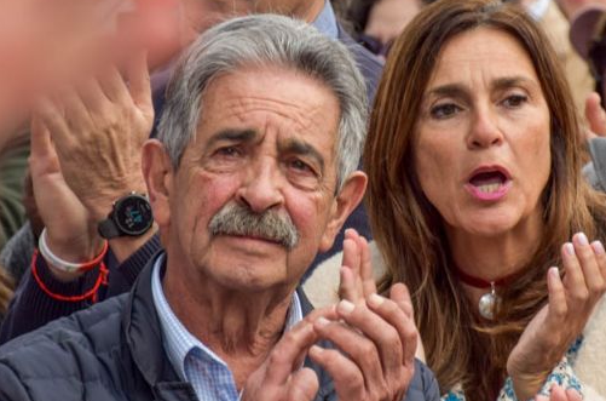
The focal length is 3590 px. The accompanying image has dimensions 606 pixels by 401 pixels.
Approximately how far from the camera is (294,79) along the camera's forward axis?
7.95 m

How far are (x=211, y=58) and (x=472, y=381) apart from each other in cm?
104

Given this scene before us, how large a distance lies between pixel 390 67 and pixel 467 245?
1.79 ft

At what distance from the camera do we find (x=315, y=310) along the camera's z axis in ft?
24.8

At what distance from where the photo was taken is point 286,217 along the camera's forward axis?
7635 millimetres

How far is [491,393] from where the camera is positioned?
330 inches

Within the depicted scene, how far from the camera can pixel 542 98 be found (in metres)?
9.05

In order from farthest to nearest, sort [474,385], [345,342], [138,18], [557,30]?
[557,30]
[474,385]
[345,342]
[138,18]

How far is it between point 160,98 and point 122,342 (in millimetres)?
2935

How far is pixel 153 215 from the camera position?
8.66 metres

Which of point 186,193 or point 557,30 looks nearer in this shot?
point 186,193

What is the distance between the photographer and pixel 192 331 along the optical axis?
7.52m

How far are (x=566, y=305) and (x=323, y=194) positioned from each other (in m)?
0.59

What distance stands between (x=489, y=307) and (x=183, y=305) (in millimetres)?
1297

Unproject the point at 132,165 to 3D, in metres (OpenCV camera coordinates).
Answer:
(-0.43, -0.09, 9.03)

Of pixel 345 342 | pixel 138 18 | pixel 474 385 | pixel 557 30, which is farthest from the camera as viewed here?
pixel 557 30

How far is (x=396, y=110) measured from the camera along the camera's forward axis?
360 inches

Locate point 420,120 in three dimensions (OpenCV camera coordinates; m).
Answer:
(0.30, -0.20, 9.11)

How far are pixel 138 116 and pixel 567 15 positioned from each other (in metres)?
8.81

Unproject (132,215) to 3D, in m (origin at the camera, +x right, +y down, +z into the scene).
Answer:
(-0.42, 0.04, 8.84)

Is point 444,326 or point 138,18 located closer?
point 138,18

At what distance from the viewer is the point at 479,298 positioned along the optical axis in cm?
876
